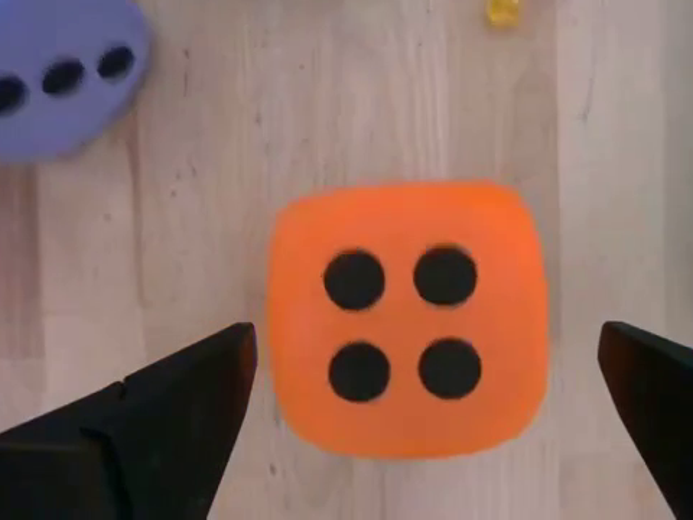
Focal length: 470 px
To slide the purple-blue die seen at [31, 64] to the nearest side edge of the photo, which way should it move, left or right? Answer in JSON.
=> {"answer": "left"}
In Hebrew reading order, which of the orange die seen at [452, 399] or the purple-blue die seen at [31, 64] would be read first? Answer in JSON.
=> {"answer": "the orange die"}
